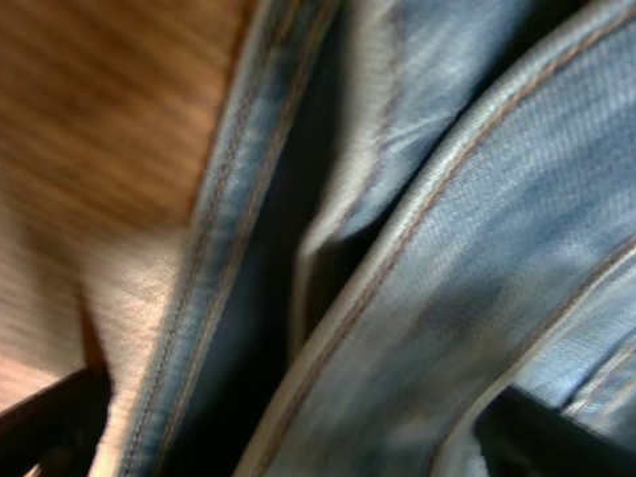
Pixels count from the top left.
[request] Range to the point at <432, 207>?
[reply] 9 centimetres
[request] Could you tell me how far apart the point at <302, 259> and the point at <432, 207> really are?
[reply] 3 centimetres
[request] For this image, determine the depth of the point at <302, 259>.
[reply] 9 centimetres
[request] How far from the camera would you say the point at <172, 419> is?
[reply] 10 centimetres
